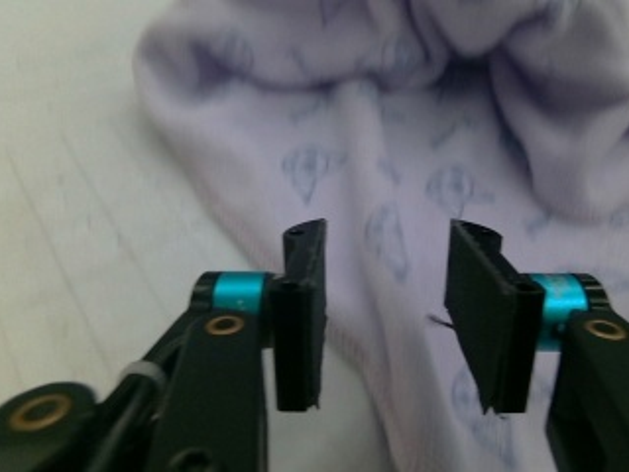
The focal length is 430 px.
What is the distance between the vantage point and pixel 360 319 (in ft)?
0.394

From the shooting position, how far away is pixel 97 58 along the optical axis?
216 mm

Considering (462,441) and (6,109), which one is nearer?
(462,441)

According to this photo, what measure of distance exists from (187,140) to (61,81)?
8.0cm

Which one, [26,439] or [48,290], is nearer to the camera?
[26,439]

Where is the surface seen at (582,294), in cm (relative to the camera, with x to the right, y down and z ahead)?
(4.9, 1.1, 7.4)

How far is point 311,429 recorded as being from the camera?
0.117 meters

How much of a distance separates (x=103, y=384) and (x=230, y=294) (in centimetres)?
6.7

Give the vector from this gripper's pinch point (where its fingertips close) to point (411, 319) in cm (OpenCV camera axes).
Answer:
(0.9, 1.5, 0.3)

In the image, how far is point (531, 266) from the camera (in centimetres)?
15.1

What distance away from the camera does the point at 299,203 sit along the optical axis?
161 mm

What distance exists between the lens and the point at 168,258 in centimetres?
14.8

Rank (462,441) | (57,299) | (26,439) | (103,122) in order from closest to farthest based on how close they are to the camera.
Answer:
1. (26,439)
2. (462,441)
3. (57,299)
4. (103,122)

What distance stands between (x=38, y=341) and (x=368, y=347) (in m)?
0.096

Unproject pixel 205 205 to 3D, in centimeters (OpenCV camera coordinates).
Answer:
(-4.0, -1.1, 16.3)

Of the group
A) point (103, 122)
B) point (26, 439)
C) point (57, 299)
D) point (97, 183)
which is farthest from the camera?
point (103, 122)

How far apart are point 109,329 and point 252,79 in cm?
12.0

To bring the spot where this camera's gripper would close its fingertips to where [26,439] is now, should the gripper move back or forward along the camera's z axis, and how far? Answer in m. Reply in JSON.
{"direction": "back", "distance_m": 0.060}

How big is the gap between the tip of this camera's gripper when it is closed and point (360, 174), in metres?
0.063

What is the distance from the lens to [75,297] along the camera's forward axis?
138 millimetres

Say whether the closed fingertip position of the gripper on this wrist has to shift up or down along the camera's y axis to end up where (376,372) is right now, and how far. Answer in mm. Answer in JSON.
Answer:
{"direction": "down", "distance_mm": 30}

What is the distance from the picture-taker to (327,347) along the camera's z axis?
0.420 ft

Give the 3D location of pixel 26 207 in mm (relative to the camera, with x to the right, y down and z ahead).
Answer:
(-102, -10, 159)

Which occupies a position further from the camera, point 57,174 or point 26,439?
point 57,174

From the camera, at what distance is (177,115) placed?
17.7cm

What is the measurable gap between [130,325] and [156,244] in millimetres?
30

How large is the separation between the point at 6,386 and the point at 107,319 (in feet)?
0.093
